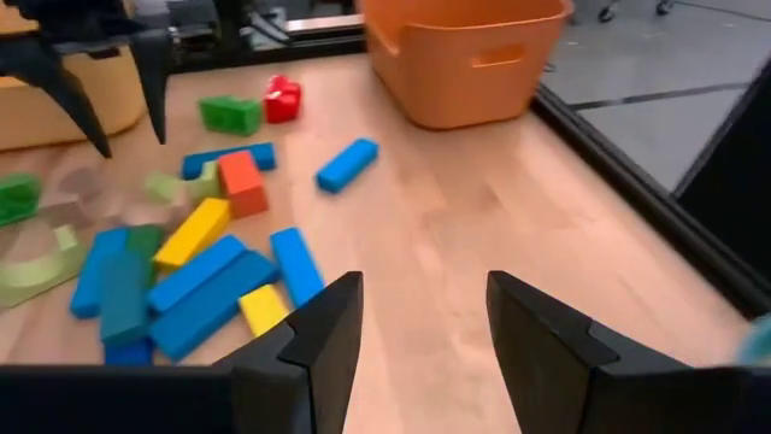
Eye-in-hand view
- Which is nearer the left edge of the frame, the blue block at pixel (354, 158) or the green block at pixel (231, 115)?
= the green block
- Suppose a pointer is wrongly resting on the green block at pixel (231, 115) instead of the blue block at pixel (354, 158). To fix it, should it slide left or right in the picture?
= right
